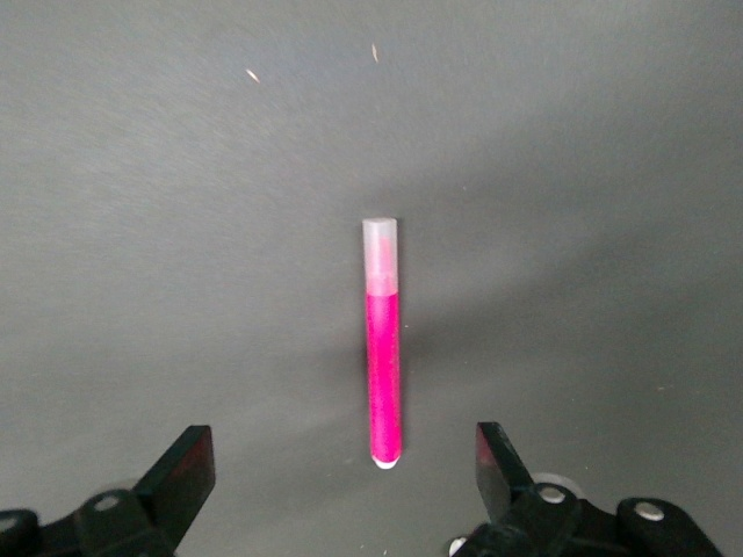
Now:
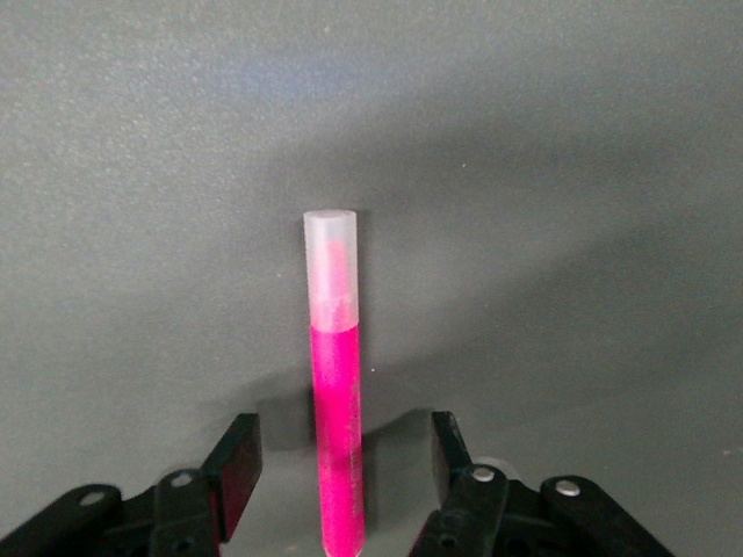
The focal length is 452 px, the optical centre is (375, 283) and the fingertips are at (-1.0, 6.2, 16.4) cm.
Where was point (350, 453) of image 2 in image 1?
[392, 381]
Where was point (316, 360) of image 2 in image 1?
[369, 315]
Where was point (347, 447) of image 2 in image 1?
[391, 377]
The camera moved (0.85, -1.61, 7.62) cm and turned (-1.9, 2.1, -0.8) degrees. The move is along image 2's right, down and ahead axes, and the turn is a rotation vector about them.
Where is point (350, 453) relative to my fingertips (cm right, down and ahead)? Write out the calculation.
Same point in image 1: (392, 381)
Lens distortion: small
With the camera's turn undone = (392, 381) rotated by (1.9, -2.1, 0.8) degrees = (374, 365)
Disparity in y = 365 - 453 = -88 px
Pixels from centre = 365 - 283 = 82 px
Depth = (focal length · move down - pixels from centre · move ahead) / disparity = (452 · (-1.61) - 82 · 7.62) / (-88) = (-727.72 - 624.84) / (-88) = -1352.56 / (-88) = 15.4 cm
Right of the camera = (x - centre x) · depth / focal length = (350 - 375) · 15.4 / 452 = -0.9 cm
Down from the camera = (y - centre y) · depth / focal length = (453 - 283) · 15.4 / 452 = 5.8 cm
Offset = (right, down, depth) - fingertips = (-0.9, 5.8, 15.4) - (-1.0, 6.2, 16.4) = (0.1, -0.4, -1.0) cm
Between the fingers? yes
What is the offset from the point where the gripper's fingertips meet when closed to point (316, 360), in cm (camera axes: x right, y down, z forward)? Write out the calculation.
Same point in image 1: (369, 315)
Lens distortion: small
With the camera's turn undone = (369, 315) rotated by (1.9, -2.1, 0.8) degrees = (352, 300)
Disparity in y = 300 - 360 = -60 px
Pixels from centre = 300 - 283 = 17 px
Depth = (focal length · move down - pixels from centre · move ahead) / disparity = (452 · (-1.61) - 17 · 7.62) / (-60) = (-727.72 - 129.54) / (-60) = -857.26 / (-60) = 14.3 cm
Right of the camera = (x - centre x) · depth / focal length = (316 - 375) · 14.3 / 452 = -1.9 cm
Down from the camera = (y - centre y) · depth / focal length = (360 - 283) · 14.3 / 452 = 2.4 cm
Offset = (right, down, depth) - fingertips = (-1.9, 2.4, 14.3) - (-1.0, 6.2, 16.4) = (-0.9, -3.8, -2.1) cm
Between the fingers? no
